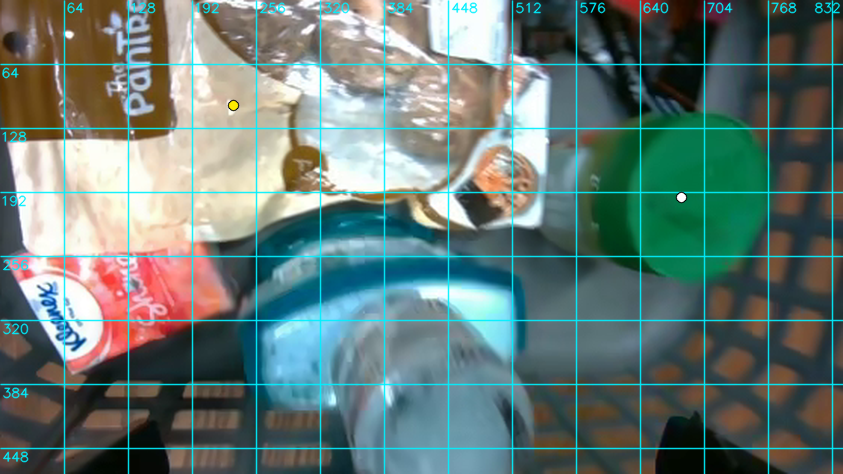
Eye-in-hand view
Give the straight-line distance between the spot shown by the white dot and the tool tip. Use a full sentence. The straight-line distance between the gripper tips and the spot shown by the white dot is 151 mm.
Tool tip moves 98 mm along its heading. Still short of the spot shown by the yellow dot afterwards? Yes
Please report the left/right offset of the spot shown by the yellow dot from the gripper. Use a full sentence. The TCP must translate sideways to align with the spot shown by the yellow dot, by 69 mm left.
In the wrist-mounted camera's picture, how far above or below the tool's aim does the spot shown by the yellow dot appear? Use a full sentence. In the eye-in-hand camera, the up/down gap between the gripper's aim and the spot shown by the yellow dot is 47 mm up.
